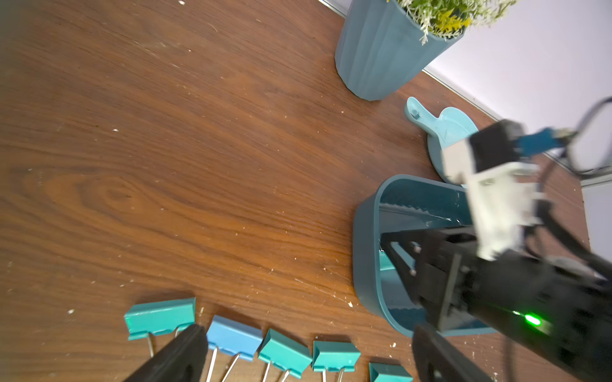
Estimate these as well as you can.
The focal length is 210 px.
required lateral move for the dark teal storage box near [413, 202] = right
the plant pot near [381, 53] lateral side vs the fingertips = right
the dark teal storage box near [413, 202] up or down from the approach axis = down
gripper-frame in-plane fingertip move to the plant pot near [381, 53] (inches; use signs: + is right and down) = 3.6, -4.8
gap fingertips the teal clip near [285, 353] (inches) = 6.2
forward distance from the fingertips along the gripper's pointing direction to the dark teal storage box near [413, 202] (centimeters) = 22.1
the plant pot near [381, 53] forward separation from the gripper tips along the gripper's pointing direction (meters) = 0.248
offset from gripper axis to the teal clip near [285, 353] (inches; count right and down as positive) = -0.8, 5.5
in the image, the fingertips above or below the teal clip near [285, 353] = above
